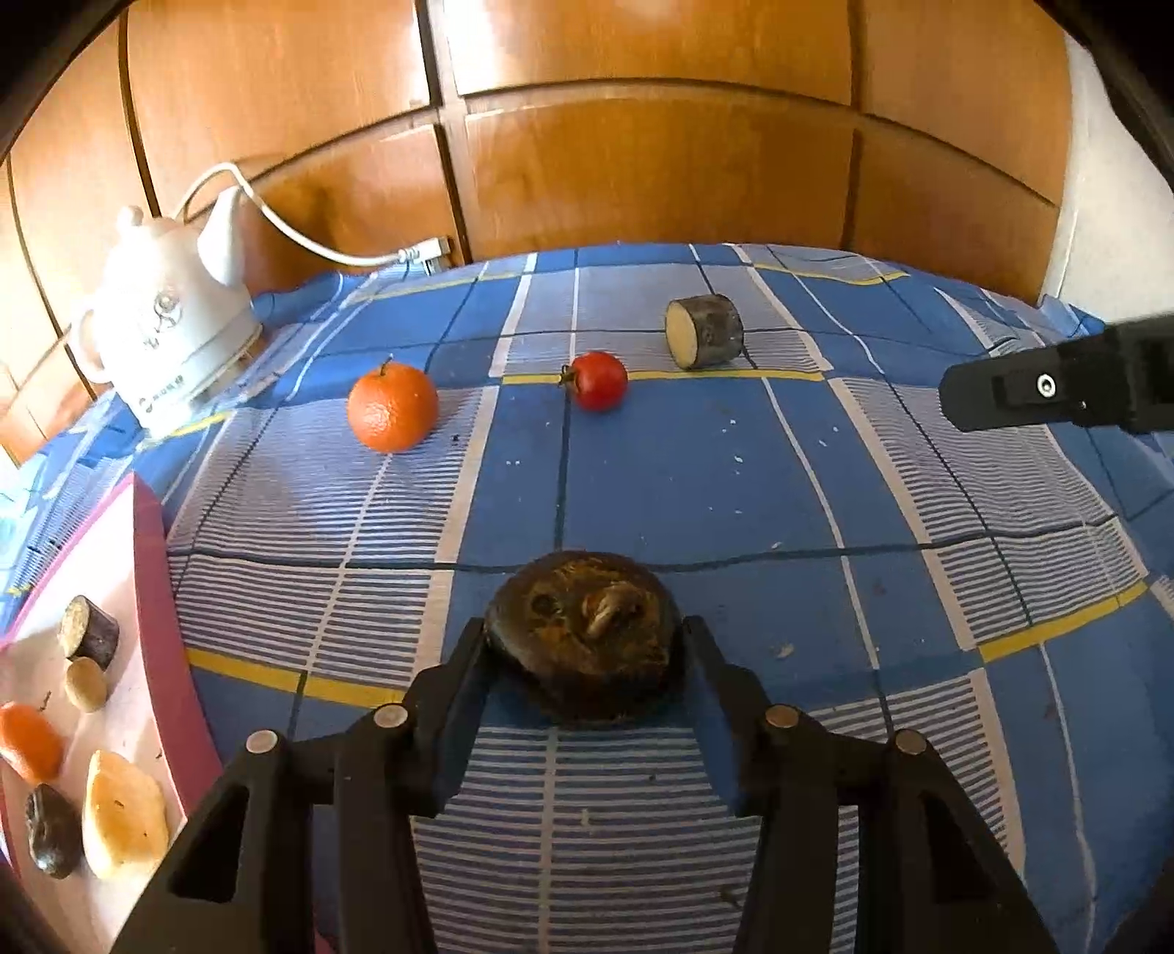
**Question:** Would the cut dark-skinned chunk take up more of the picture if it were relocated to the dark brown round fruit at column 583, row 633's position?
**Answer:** yes

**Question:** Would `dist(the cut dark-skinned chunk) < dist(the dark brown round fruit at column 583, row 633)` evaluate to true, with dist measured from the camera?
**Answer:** no

